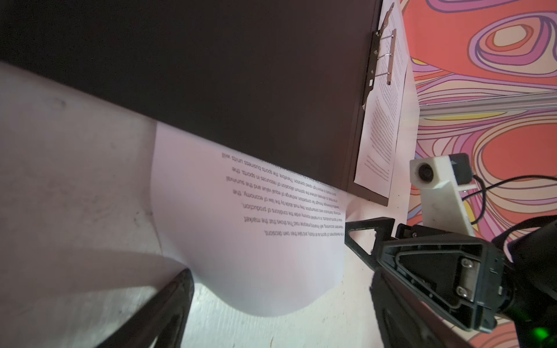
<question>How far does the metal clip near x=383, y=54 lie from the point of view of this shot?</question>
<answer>The metal clip near x=383, y=54 sits 0.259 meters from the camera.</answer>
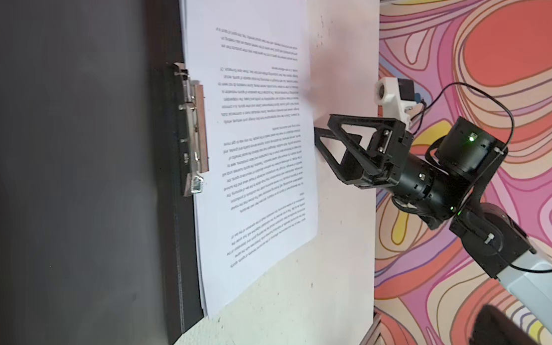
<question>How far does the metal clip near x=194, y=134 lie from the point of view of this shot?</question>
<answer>The metal clip near x=194, y=134 sits 0.282 meters from the camera.</answer>
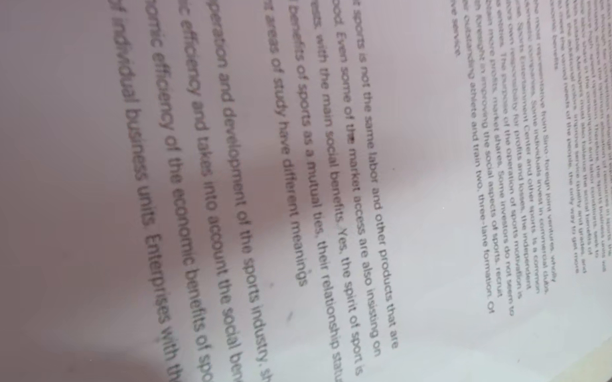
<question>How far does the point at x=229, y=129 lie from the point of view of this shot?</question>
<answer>The point at x=229, y=129 sits 0.118 meters from the camera.</answer>
